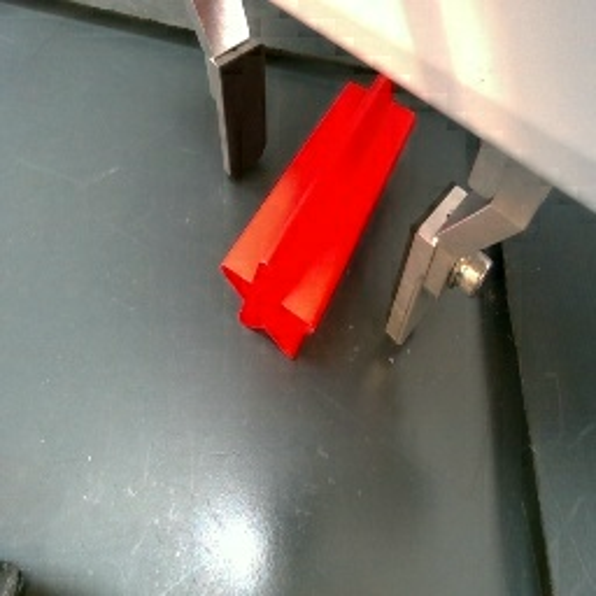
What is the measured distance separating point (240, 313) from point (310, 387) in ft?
0.10

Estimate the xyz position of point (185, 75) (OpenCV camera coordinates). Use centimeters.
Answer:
(-6.0, -9.5, 20.5)

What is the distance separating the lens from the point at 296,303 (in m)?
0.11

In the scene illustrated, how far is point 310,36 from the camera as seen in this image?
203mm

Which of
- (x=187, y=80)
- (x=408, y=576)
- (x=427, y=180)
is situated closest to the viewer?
(x=408, y=576)

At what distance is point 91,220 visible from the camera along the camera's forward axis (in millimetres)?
153

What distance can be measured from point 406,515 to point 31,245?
0.16 metres

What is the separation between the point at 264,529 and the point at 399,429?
0.05m

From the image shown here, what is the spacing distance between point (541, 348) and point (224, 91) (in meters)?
0.13

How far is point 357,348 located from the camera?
0.13 metres

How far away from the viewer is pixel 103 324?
0.13 meters

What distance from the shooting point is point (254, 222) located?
0.13 meters

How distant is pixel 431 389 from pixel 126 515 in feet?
0.34

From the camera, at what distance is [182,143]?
7.04 inches

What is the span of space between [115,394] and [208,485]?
0.04m

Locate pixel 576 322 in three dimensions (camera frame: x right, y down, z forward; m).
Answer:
(0.092, 0.005, 0.117)

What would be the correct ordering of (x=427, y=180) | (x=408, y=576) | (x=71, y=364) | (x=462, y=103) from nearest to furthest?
1. (x=462, y=103)
2. (x=408, y=576)
3. (x=71, y=364)
4. (x=427, y=180)

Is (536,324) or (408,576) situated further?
(536,324)

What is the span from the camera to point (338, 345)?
13.4cm

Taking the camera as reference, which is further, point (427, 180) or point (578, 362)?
point (427, 180)

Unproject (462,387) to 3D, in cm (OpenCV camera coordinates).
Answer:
(6.1, 2.3, 12.9)

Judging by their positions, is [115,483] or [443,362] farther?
[443,362]

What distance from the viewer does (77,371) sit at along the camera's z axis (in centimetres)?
12.3
